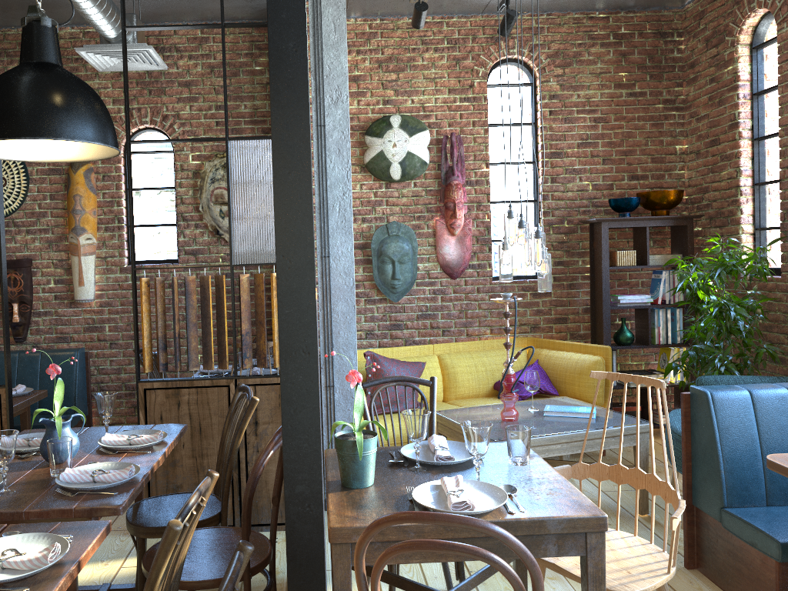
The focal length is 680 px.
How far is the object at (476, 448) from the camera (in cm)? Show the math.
Edges: (479, 420), (477, 480)
Actual size ≈ 18.0 cm
Apparent size = √((479 − 477)² + (480 − 420)²) = 60 px
Distance = focal length × actual size / apparent size = 680 × 18.0 / 60 = 204.0 cm
